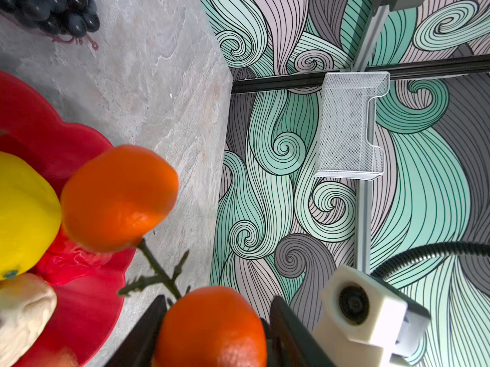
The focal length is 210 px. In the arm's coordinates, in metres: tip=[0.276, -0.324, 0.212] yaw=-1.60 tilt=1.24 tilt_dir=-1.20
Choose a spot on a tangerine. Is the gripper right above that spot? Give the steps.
Tangerine: at (211, 332)
Where the gripper would land: (31, 262)
Error right in the image ≈ -0.022 m (as if seen from straight overhead; perspective puts the point's pixel right of the landing spot)
Error up in the image ≈ 0.007 m (as if seen from straight overhead; perspective puts the point's pixel below the landing spot)
Image right, in the arm's axes = (cos(yaw), sin(yaw)) = (cos(-1.60), sin(-1.60)) = (-0.029, -1.000)
Image up, in the arm's axes = (-sin(yaw), cos(yaw)) = (1.000, -0.029)
Move = error right × image right + error up × image up = -0.022 × (-0.029, -1.000) + 0.007 × (1.000, -0.029) = (0.008, 0.022) m
New position = tip + move = (0.276, -0.324) + (0.008, 0.022) = (0.284, -0.302) m
Distance to move = √(0.008² + 0.022²) = 0.023 m
Lined up (within 0.02 m)? 0.023 ≥ 0.02, so no
